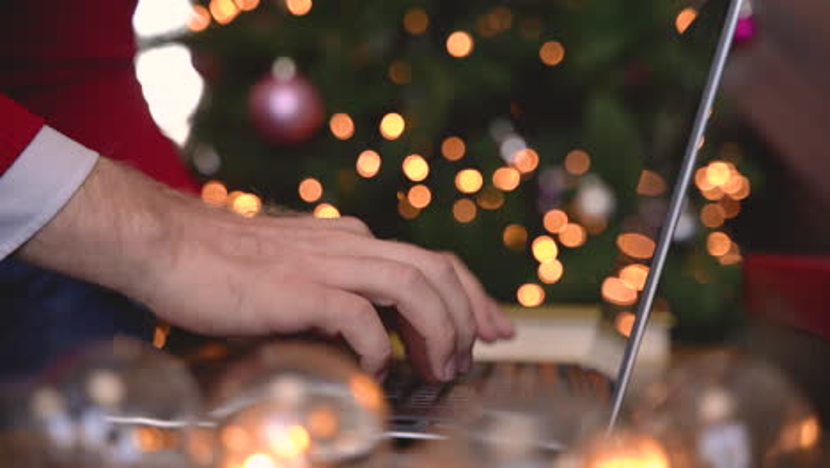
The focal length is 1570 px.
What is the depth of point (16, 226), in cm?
43.1
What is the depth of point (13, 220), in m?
0.430
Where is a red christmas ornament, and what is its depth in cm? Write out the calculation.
Pixel: (286, 109)
Endpoints: (250, 93), (321, 123)
Size in the image = √((321 - 250)² + (123 - 93)²) = 77 px
Actual size ≈ 6.0 cm
Distance = focal length · actual size / size in the image = 1570 · 6.0 / 77 = 122.3 cm
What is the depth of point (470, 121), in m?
1.288
